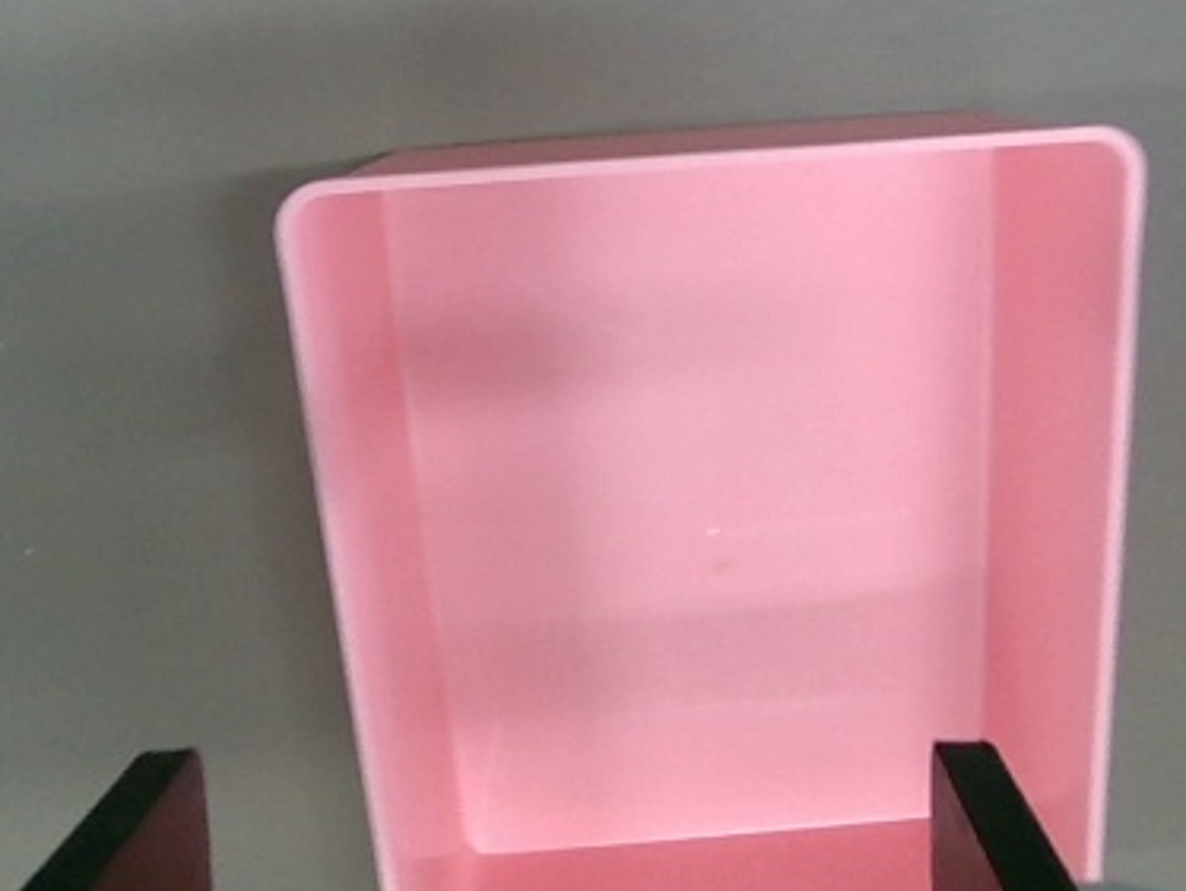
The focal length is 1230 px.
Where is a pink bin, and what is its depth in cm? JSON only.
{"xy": [711, 505], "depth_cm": 47.4}
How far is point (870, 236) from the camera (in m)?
0.444
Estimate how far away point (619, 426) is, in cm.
46.2
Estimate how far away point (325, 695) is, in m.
0.491
